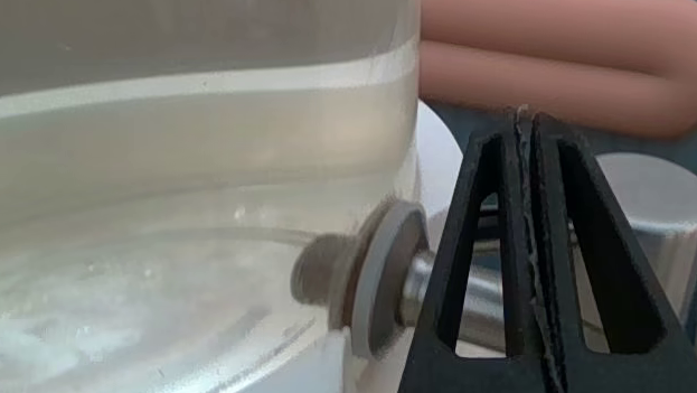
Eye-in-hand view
Compute the depth of the point at (441, 2) in camera coordinates. Give it in cm.
Looks like 108.1 cm.
I'm wondering how far the point at (483, 108) is from the point at (506, 76). Give it in cm.
My estimate is 6.7 cm.
How far is the point at (493, 90) from me, looking through this camera? Give it in cm.
111.3 cm.
Could you check if the point at (483, 108) is closer to the camera than 200 cm? Return a boolean.
true
From the camera, how far is the point at (683, 150)? Give it in cm.
Its depth is about 106.8 cm.
Depth of the point at (506, 76) from the viewer? Give it in cm.
109.5 cm or so.
The point at (441, 2) from the point at (683, 150), distance? Give it in cm.
~43.6 cm
